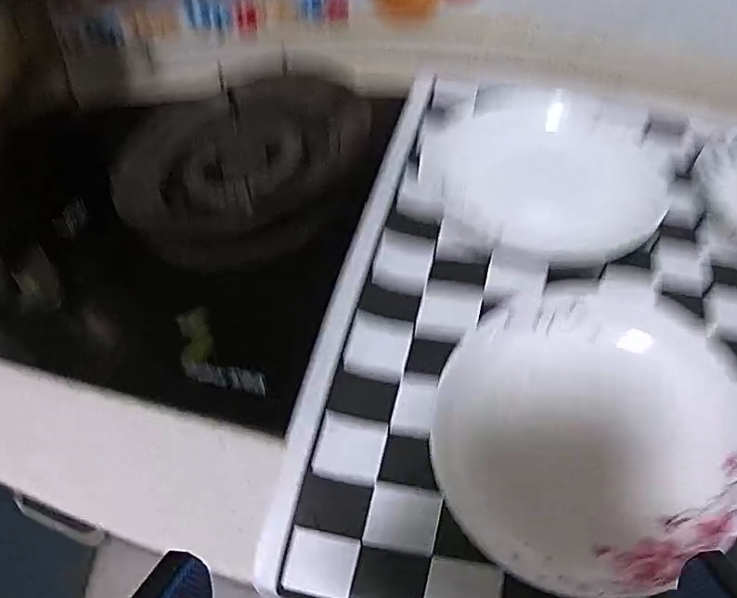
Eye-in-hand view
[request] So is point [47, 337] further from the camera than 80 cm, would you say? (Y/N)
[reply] N
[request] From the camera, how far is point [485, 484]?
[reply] Approximately 27.0 cm
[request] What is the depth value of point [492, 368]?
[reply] Approximately 30.9 cm
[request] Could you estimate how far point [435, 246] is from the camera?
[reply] Approximately 37.0 cm
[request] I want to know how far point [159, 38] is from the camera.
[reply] Approximately 63.4 cm
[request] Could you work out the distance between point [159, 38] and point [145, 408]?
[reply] Approximately 52.1 cm
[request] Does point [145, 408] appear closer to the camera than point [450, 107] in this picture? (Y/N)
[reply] Y
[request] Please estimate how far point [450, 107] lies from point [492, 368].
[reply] Approximately 25.4 cm
